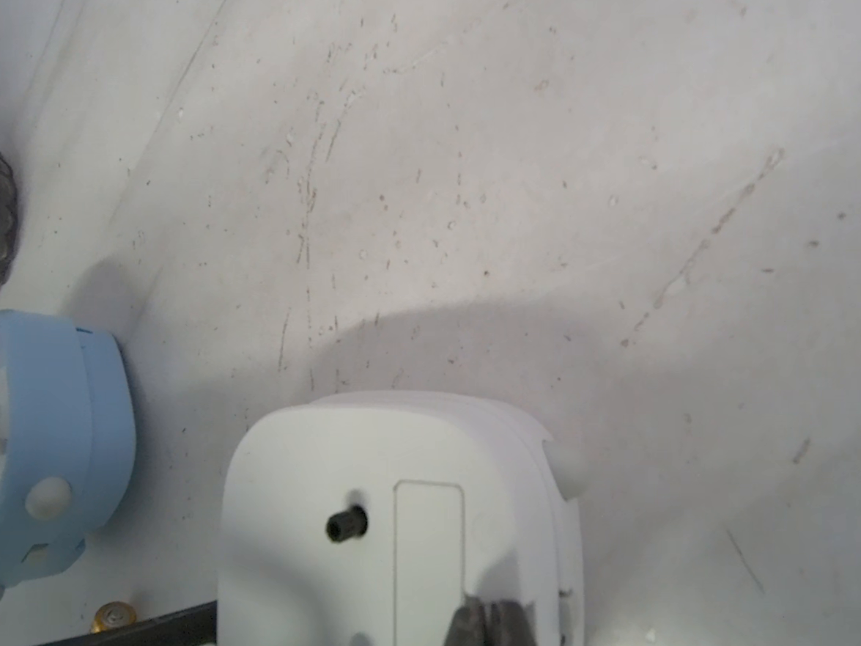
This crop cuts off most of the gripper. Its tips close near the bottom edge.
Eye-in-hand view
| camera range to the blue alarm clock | 17.3 centimeters. |
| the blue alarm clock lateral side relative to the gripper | Left. |
